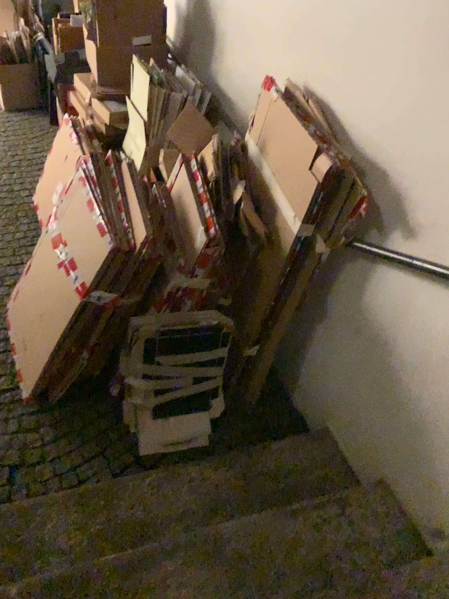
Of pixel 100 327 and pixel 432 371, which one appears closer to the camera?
pixel 432 371

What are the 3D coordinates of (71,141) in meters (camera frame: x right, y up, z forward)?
(-0.77, 0.80, 2.65)

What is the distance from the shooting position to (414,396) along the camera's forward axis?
1598 mm

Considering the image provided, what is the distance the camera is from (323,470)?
2022 mm

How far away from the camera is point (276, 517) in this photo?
1707mm

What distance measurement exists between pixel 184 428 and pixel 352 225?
1.08 metres

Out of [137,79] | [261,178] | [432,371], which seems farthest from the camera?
[137,79]

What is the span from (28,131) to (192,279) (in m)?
2.63

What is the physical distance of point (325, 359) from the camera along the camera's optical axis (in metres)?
2.04

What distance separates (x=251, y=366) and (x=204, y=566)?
0.84m

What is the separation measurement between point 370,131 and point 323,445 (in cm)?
119

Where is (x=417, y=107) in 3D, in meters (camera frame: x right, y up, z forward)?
(0.53, 0.53, 1.43)

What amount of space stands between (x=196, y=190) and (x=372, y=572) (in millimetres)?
1421

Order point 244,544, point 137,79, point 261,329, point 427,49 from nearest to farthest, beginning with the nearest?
point 427,49, point 244,544, point 261,329, point 137,79

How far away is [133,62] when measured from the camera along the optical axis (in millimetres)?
2585

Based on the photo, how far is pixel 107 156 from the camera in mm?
2190

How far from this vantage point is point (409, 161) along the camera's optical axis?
150 centimetres

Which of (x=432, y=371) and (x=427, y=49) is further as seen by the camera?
(x=432, y=371)

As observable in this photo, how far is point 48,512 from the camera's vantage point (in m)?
1.77

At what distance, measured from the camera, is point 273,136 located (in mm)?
1908

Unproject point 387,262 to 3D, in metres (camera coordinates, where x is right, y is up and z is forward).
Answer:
(0.51, 0.11, 1.63)

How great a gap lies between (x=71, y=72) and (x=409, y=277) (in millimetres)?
2701

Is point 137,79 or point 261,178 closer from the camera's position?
point 261,178
